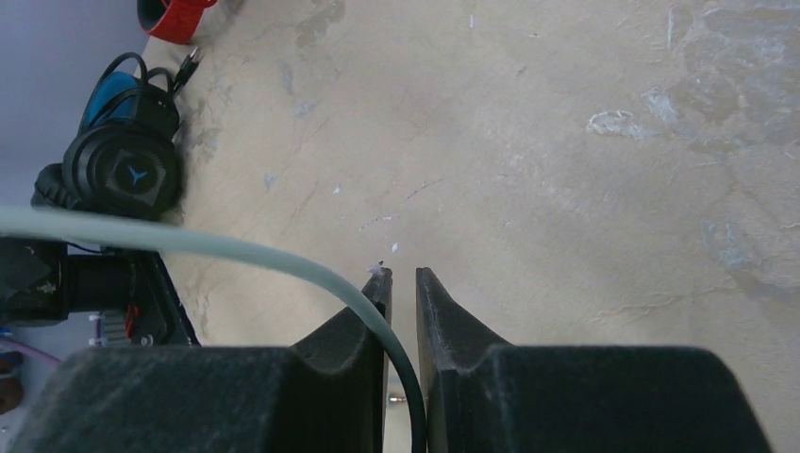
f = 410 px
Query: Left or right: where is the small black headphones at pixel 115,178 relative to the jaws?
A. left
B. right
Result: A. left
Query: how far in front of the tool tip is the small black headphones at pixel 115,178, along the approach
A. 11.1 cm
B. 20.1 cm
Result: B. 20.1 cm
